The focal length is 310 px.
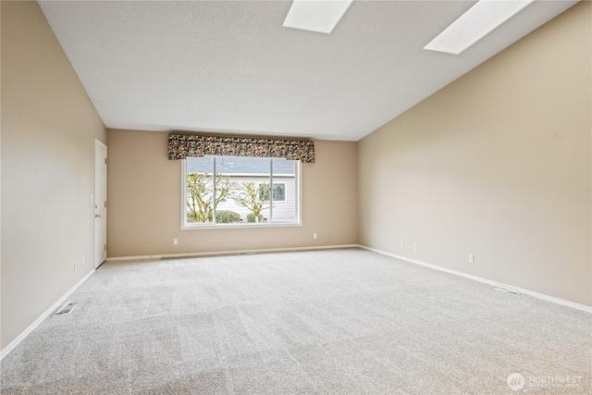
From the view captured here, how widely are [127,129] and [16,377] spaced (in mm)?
4812

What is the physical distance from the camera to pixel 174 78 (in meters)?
4.14

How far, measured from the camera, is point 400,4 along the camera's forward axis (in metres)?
3.04

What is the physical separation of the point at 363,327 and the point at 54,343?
241 centimetres

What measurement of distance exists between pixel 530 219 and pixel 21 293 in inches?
196

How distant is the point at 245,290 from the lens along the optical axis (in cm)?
373

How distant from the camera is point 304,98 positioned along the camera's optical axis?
195 inches

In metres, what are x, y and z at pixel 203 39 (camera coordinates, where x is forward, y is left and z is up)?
(3.40, 1.00, 1.71)

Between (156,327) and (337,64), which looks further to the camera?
(337,64)

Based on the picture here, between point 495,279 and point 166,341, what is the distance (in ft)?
12.5

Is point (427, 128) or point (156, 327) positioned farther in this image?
point (427, 128)

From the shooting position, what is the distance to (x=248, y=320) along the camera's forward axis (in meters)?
2.80

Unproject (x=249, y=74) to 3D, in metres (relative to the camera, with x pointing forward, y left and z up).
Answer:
(4.14, 0.62, 1.62)

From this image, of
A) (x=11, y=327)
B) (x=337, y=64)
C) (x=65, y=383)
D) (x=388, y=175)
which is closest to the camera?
(x=65, y=383)

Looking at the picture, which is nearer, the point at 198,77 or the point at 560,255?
the point at 560,255

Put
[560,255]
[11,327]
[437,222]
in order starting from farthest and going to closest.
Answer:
[437,222] → [560,255] → [11,327]

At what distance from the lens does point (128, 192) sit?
5.84m

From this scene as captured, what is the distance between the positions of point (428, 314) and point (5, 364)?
3.27 metres

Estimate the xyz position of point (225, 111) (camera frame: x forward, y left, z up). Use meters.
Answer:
(5.21, 1.17, 1.43)

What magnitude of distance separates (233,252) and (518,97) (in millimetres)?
5218

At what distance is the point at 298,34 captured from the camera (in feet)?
11.2

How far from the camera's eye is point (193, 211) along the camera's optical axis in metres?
6.37

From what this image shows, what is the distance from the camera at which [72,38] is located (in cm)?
328
